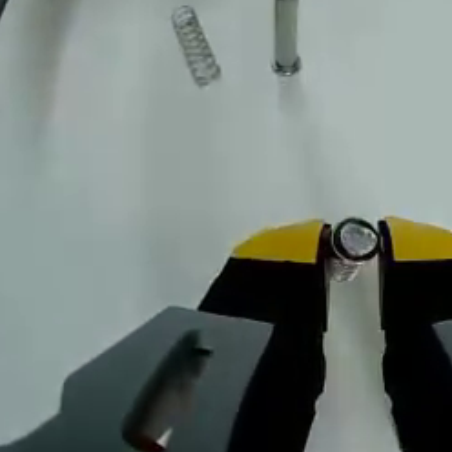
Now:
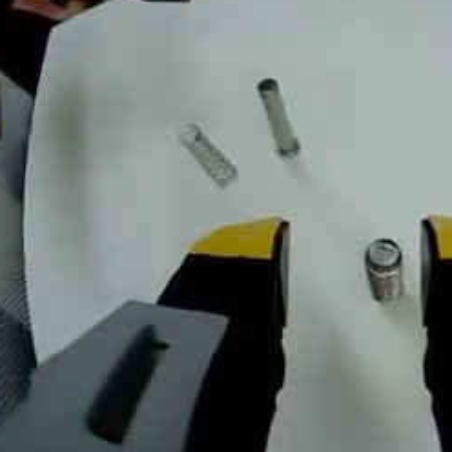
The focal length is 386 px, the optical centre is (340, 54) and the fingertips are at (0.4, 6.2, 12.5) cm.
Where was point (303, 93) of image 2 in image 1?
[323, 8]
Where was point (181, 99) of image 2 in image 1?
out of view
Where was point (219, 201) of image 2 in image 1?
[194, 101]
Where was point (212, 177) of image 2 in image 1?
[192, 71]
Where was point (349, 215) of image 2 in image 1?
[330, 161]
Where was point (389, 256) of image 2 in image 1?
[363, 243]
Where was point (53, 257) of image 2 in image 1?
[4, 115]
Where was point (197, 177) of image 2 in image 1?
[177, 67]
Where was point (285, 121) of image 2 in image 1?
[292, 33]
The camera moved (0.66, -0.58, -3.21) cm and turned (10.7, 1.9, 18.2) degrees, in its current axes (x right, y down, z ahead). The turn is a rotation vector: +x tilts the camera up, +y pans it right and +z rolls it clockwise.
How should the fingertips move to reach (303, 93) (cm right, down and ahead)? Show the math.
In image 1: (323, 8)
Lens distortion: small
Corrected for the turn = (323, 8) rotated by (-10.7, -1.9, -18.2) degrees = (308, 89)
Shift in x = 308 - 303 = 5 px, too small to triangulate
Depth by eye: about 29.1 cm
Right of the camera = (x - centre x) * depth / focal length = (303 - 340) * 29.1 / 386 = -2.8 cm
Down from the camera = (y - centre y) * depth / focal length = (93 - 54) * 29.1 / 386 = 2.9 cm
Offset = (right, down, depth) - fingertips = (-2.8, 2.9, 29.1) - (0.4, 6.2, 12.5) = (-3.2, -3.3, 16.6) cm
Is that point where the fingertips would close? no
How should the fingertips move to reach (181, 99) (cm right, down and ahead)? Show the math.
In image 1: out of view, so can't triangulate
Depth by eye: about 29.8 cm
Right of the camera: about -13.1 cm
Down from the camera: about 3.7 cm
Offset = (right, down, depth) - fingertips = (-13.1, 3.7, 29.8) - (0.4, 6.2, 12.5) = (-13.5, -2.5, 17.3) cm
Is that point where the fingertips would close? no
